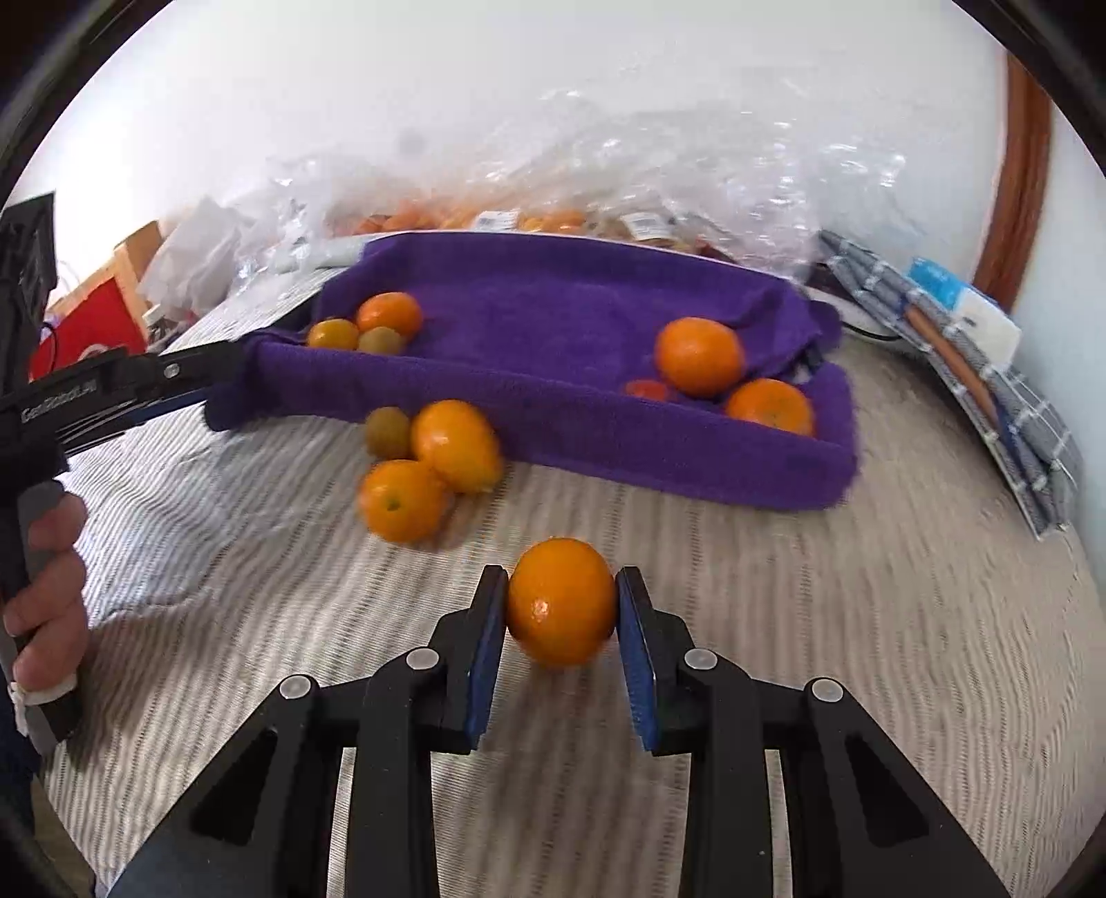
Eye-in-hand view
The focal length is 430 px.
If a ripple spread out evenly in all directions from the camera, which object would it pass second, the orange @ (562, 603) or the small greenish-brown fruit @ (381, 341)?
the small greenish-brown fruit

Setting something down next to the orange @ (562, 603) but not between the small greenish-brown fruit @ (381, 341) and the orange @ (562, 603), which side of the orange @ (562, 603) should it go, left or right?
right

